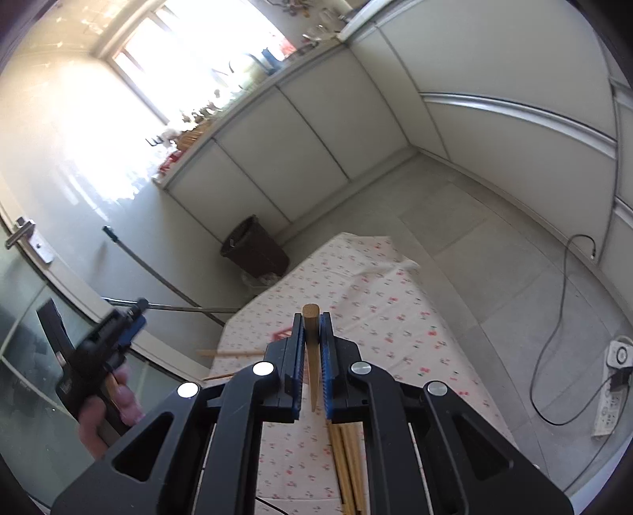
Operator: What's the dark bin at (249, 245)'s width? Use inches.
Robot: 8.4 inches
